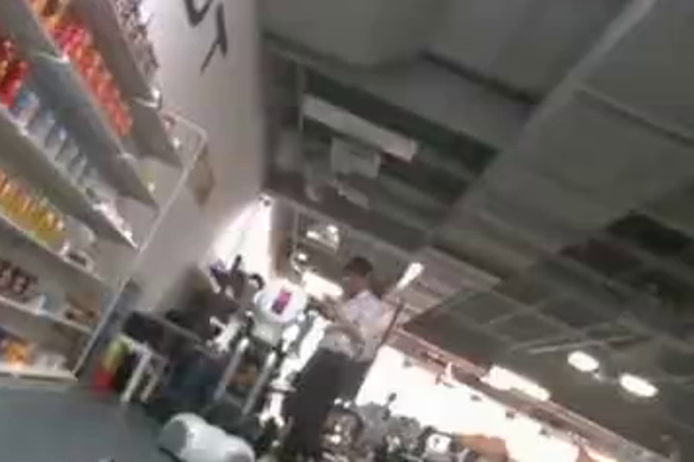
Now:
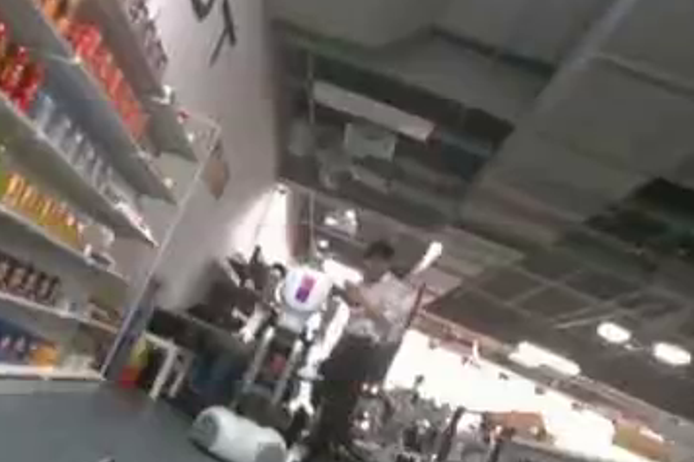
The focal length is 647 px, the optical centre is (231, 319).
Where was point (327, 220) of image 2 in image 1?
[310, 233]
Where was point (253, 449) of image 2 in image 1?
[222, 457]
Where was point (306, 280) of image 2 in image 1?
[283, 292]
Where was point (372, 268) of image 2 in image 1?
[350, 284]
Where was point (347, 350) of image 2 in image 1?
[321, 364]
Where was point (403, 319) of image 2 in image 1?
[378, 336]
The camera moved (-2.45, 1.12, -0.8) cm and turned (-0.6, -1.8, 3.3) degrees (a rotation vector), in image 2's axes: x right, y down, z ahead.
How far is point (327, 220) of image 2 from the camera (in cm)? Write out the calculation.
Match in image 1: (310, 233)
Lens distortion: small
Corrected for the turn = (310, 233) rotated by (0.6, 1.8, -3.3) degrees = (326, 221)
Parallax in x = 326 - 327 = -1 px, too small to triangulate
Depth by eye ≈ 717.5 cm
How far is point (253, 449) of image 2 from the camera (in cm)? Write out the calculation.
Match in image 1: (222, 457)
Lens distortion: small
Corrected for the turn = (222, 457) rotated by (0.6, 1.8, -3.3) degrees = (250, 450)
Parallax in x = 250 - 253 = -3 px, too small to triangulate
Depth by eye ≈ 416.0 cm
